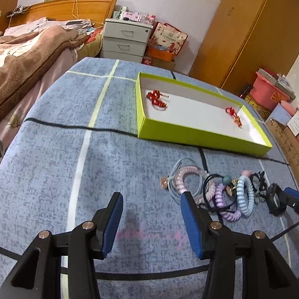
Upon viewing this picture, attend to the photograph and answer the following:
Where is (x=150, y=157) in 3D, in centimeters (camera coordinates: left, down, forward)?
(-0.1, 0.9, 18.5)

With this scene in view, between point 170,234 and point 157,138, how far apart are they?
0.119 metres

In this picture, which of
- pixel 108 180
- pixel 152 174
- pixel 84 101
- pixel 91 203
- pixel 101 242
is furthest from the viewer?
pixel 84 101

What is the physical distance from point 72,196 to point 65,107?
0.139 meters

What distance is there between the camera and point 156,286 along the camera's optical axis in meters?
0.091

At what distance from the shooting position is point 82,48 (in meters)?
0.796

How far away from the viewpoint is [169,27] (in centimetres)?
118.1

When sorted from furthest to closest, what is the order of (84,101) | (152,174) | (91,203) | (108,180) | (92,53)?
1. (92,53)
2. (84,101)
3. (152,174)
4. (108,180)
5. (91,203)

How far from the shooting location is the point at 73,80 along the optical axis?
25.4cm

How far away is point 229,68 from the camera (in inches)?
36.40

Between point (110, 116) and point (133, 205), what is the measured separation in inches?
5.07

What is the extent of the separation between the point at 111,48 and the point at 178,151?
4.272 feet

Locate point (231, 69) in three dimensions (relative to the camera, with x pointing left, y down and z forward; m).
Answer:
(-0.606, -0.602, 0.917)

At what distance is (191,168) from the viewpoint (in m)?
0.183

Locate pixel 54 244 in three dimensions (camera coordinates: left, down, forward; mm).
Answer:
(51, 50, 59)

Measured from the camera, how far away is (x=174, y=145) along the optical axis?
20.9 cm

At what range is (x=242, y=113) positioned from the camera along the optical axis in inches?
13.45

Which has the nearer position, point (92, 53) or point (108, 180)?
point (108, 180)

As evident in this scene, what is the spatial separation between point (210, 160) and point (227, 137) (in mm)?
45

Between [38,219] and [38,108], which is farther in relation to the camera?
[38,108]

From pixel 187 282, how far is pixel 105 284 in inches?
2.86

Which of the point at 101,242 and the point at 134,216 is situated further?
the point at 134,216

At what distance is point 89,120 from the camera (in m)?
0.196
